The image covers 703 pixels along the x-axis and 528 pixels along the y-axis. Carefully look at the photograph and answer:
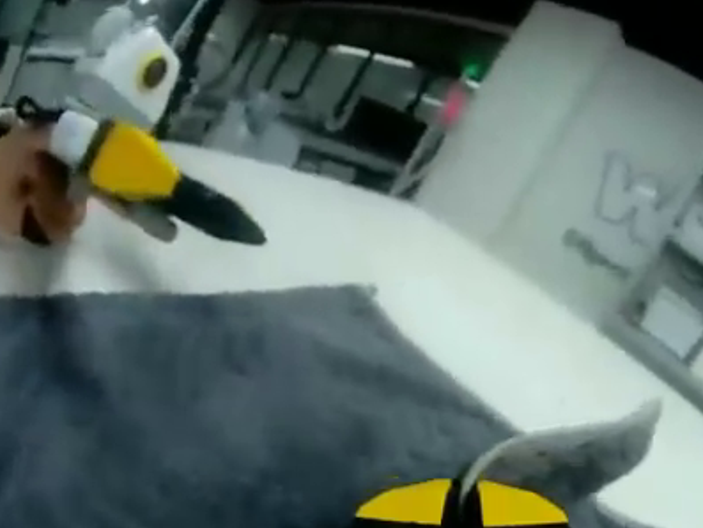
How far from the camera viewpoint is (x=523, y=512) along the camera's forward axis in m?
0.069

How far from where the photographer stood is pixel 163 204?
0.763 ft

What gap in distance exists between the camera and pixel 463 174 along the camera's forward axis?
273.7cm

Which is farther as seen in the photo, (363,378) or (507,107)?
(507,107)

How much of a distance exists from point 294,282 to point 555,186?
99.02 inches

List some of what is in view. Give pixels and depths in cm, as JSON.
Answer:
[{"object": "grey towel", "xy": [162, 456], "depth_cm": 13.4}]

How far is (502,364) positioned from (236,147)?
8.293 ft

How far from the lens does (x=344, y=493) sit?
15.5 cm

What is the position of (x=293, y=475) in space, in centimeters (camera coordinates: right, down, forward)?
(-3.3, 9.7, 15.5)

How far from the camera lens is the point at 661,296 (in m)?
1.594

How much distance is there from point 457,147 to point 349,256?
256.8 centimetres

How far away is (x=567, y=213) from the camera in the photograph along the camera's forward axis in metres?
2.270

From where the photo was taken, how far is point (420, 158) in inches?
113.39

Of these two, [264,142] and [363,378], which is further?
[264,142]

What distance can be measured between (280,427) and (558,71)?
2.994 meters

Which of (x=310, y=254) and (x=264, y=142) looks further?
(x=264, y=142)

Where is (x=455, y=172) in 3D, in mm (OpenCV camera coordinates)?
(782, -722, 2769)

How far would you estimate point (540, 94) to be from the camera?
233.0cm
